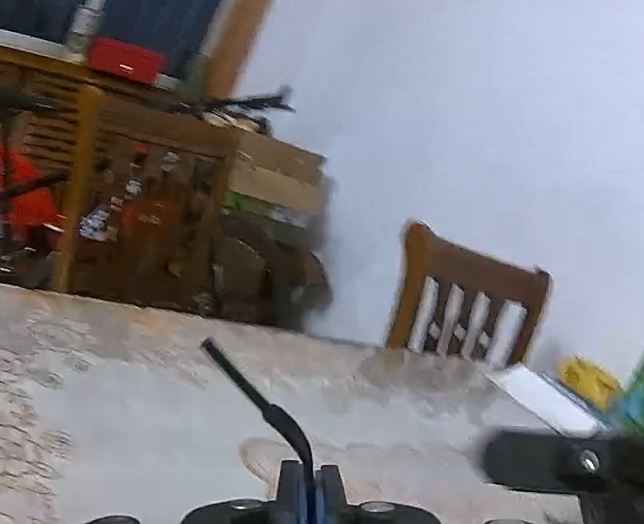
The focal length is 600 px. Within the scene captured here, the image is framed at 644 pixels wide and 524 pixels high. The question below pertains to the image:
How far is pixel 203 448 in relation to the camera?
0.488 m

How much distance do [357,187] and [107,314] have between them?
1.427 m

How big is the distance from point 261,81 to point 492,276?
1589 mm

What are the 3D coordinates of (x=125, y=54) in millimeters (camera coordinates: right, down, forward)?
(-708, -777, 2018)

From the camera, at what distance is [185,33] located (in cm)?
229.6

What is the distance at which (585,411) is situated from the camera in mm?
1033

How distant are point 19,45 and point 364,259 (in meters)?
1.508

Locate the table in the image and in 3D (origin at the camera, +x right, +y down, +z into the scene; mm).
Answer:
[40,398], at (-236, 109, 449)

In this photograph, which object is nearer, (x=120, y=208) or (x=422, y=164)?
(x=120, y=208)

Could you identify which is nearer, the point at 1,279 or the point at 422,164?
the point at 1,279

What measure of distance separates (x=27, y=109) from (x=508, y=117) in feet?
4.112

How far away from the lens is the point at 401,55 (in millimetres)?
1946

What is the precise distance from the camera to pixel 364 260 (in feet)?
6.245

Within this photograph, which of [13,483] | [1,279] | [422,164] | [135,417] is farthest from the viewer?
[422,164]

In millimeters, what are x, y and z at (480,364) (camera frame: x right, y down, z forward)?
(290, 182, 1047)

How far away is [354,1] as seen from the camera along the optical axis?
86.97 inches

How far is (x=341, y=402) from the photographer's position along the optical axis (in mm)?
677

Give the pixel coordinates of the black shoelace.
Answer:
(257, 399)

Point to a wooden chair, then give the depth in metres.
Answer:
[471,302], 1.084 metres

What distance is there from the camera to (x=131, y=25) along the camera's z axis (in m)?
2.174
